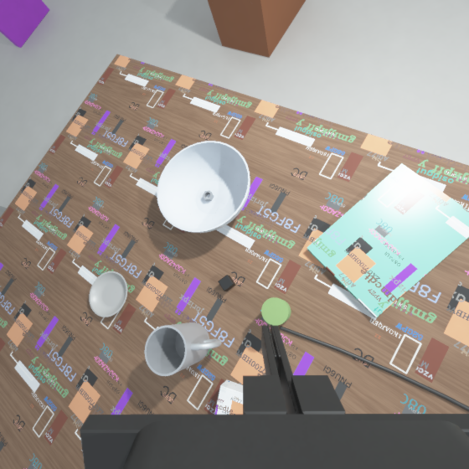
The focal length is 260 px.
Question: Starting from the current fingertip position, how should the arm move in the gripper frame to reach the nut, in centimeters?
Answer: Left by 7 cm, up by 6 cm, forward by 41 cm.

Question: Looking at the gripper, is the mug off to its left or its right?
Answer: Left.

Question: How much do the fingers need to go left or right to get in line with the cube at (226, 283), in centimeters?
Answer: Left by 3 cm.

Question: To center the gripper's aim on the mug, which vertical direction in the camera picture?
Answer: Down.

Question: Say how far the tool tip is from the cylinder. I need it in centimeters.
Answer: 26 cm.

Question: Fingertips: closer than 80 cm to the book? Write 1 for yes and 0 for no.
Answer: 1

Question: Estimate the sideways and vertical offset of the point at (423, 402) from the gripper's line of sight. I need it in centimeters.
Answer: Right by 25 cm, down by 22 cm.

